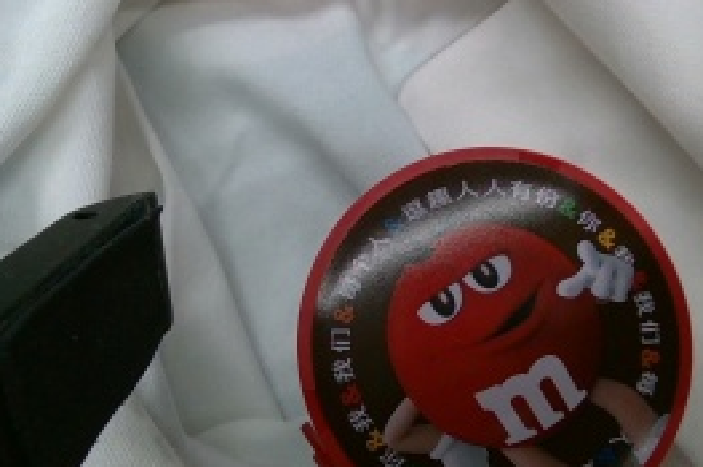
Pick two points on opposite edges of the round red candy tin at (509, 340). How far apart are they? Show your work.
Physical size: about 6.2 cm
Edges: (300, 340), (688, 340)
Size in pixels = 688 - 300 = 388 px
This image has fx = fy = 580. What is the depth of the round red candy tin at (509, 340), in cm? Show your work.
Distance from the camera = focal length * physical size / size in pixels = 580 * 6.2 / 388 = 9.3 cm
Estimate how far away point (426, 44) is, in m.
0.187
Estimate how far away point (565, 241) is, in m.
0.094
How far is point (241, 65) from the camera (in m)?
0.179
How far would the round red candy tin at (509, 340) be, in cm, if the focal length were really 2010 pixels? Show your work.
Distance from the camera = focal length * physical size / size in pixels = 2010 * 6.2 / 388 = 32.1 cm
